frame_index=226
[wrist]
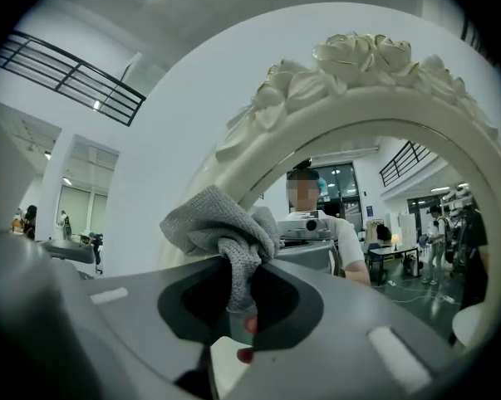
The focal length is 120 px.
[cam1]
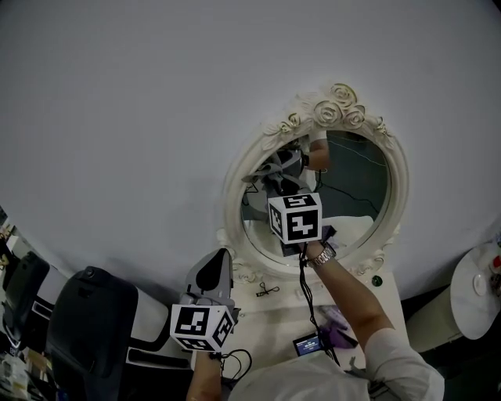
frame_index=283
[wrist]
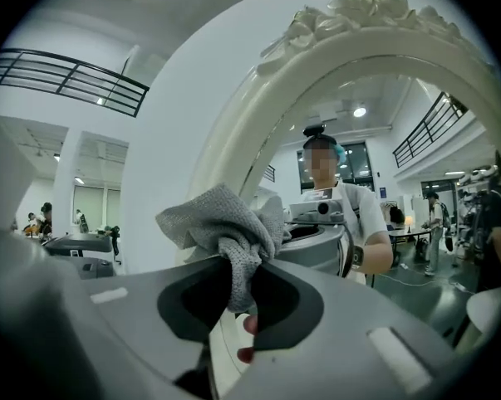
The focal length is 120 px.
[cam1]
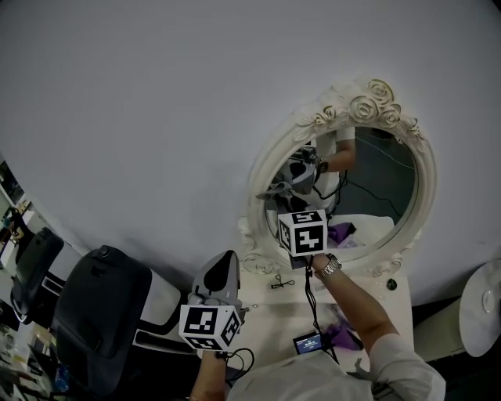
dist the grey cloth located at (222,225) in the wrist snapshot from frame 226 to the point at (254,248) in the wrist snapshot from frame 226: 31 mm
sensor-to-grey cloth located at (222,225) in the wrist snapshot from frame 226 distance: 98 mm
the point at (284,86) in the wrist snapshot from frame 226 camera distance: 77 mm
